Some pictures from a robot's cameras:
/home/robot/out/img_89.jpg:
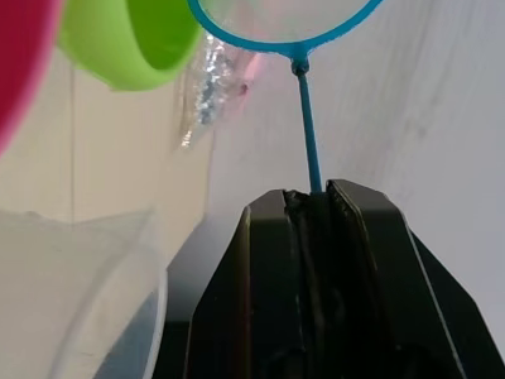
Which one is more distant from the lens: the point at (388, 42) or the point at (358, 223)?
the point at (388, 42)
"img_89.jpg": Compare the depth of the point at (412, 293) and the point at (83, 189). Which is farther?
the point at (83, 189)
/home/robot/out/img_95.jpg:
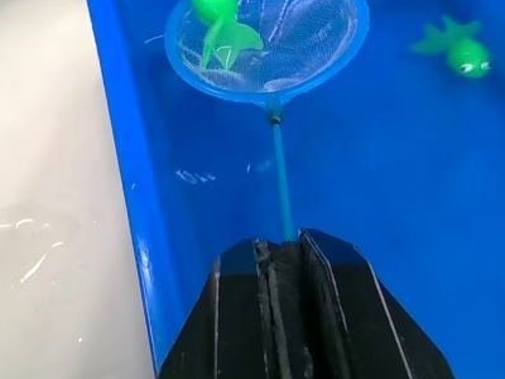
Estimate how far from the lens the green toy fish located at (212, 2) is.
17.1 cm
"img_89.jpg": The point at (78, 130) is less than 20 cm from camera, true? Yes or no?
no
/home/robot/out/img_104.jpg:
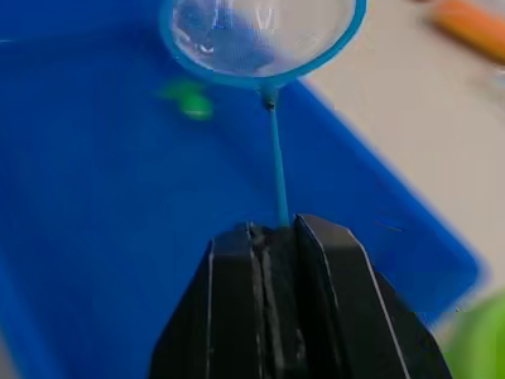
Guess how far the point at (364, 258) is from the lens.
7.1 cm
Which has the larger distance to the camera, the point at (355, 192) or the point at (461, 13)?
the point at (461, 13)
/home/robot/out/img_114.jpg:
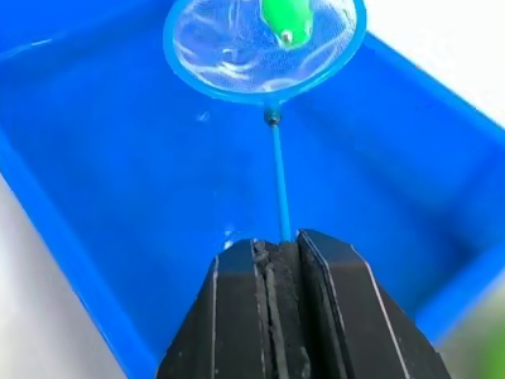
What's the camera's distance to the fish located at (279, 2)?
18.0 cm
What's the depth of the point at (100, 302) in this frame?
15.9 cm
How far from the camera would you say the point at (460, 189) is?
23.7 cm
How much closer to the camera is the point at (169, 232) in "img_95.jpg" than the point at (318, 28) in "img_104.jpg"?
3.7 cm
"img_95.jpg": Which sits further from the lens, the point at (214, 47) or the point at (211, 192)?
the point at (211, 192)
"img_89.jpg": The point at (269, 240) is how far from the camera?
7.1 cm
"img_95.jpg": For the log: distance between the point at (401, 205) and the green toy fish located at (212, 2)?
10.6 cm
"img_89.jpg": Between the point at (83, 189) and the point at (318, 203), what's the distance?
31.7 cm
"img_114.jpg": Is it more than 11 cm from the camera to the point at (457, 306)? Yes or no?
yes
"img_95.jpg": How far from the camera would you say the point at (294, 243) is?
8.5 cm
